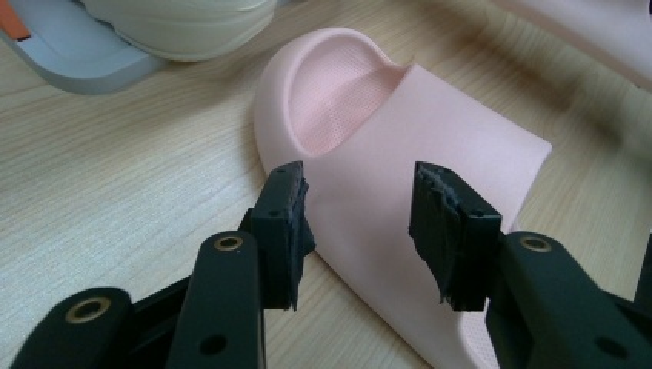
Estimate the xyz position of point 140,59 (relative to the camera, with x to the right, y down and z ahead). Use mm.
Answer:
(-90, -61, 161)

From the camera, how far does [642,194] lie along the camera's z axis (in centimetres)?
32.2

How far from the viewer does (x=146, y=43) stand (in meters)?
0.156

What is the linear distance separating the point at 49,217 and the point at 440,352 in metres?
0.178

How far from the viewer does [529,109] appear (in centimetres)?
29.8

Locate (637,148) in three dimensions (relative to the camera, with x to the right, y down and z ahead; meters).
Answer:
(0.332, -0.039, 0.354)

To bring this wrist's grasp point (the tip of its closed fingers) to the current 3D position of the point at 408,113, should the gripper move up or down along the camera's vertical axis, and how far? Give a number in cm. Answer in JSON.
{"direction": "up", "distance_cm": 3.4}

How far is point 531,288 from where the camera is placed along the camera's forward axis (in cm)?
5.9

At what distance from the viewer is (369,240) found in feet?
0.447

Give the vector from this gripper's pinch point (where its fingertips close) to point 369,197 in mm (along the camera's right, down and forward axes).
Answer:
(8, 3, 29)

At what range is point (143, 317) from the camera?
6.3cm

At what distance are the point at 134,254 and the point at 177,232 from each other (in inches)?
0.74

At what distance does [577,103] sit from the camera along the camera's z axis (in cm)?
33.6

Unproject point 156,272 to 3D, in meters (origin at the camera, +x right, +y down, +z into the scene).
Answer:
(-0.072, 0.038, 0.141)

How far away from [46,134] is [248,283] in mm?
142

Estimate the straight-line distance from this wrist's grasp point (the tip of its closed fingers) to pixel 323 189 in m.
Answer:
0.036

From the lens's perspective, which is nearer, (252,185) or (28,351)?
(28,351)

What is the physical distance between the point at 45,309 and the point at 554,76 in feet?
1.411

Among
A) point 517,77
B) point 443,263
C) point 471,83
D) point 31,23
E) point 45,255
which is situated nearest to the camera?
point 443,263

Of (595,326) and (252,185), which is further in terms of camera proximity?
(252,185)

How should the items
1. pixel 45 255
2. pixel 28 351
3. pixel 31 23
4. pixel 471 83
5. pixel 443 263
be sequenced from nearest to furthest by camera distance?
pixel 28 351 < pixel 443 263 < pixel 45 255 < pixel 31 23 < pixel 471 83

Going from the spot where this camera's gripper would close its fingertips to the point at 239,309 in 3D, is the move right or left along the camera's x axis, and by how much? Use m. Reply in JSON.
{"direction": "left", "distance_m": 0.024}

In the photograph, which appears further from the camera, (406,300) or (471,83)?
(471,83)

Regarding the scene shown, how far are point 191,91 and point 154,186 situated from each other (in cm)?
5.7

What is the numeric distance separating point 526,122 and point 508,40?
9.6 cm

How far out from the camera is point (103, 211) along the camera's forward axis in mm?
142

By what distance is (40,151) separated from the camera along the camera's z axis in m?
0.141
